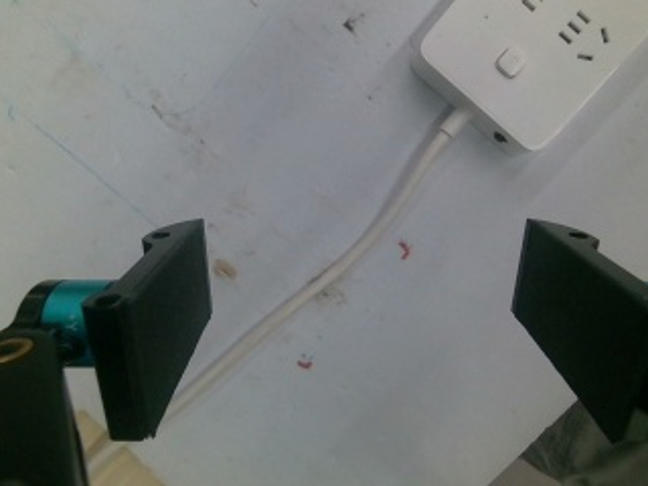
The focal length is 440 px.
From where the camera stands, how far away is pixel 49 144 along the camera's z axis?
277 millimetres

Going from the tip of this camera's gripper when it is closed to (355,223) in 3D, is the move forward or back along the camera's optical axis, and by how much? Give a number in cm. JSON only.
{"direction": "forward", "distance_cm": 15.9}

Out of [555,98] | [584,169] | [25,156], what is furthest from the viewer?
[25,156]

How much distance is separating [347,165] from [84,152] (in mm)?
166

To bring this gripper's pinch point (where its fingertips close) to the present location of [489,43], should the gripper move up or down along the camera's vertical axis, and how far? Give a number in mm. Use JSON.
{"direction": "up", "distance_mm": 105}

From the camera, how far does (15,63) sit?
27.2cm

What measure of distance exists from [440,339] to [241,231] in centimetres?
14.2

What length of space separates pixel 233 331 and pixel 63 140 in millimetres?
162

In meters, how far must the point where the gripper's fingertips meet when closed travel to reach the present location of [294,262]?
0.167

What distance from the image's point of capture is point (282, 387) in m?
0.287

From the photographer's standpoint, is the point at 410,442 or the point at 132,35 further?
the point at 410,442

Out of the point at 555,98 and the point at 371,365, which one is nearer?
the point at 555,98

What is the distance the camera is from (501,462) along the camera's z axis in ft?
0.936

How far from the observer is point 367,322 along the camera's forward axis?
27.8 cm

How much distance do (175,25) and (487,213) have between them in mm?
220

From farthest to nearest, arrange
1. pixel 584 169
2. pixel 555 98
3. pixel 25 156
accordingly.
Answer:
pixel 25 156 > pixel 584 169 > pixel 555 98

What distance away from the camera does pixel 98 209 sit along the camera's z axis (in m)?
0.280

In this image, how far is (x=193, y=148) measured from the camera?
272mm

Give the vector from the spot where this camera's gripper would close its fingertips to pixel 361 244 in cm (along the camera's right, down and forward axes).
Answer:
(1.3, -0.1, 15.9)

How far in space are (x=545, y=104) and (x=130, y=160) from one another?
24.2 centimetres

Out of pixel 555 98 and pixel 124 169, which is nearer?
pixel 555 98

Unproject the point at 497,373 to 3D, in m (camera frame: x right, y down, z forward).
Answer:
(0.110, 0.083, 0.278)

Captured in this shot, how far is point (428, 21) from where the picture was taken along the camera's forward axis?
0.254 meters

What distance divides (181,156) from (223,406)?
0.164 meters

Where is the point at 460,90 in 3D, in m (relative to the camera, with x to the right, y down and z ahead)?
(0.072, -0.080, 0.230)

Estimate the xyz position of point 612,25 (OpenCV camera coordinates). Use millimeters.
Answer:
(147, -111, 222)

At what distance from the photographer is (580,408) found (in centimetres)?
27.8
